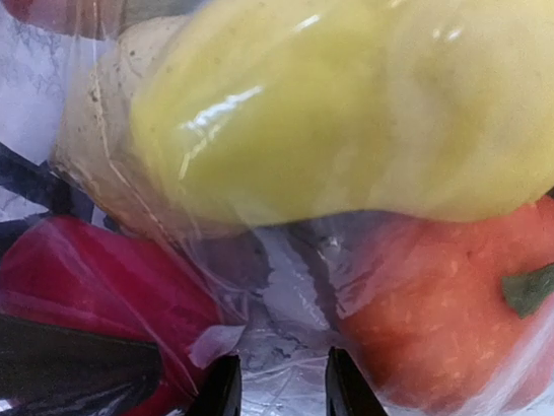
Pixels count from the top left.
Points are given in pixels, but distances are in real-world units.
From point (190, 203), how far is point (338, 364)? about 5.9 cm
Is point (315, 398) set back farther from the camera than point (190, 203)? yes
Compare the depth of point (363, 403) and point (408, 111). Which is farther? point (408, 111)
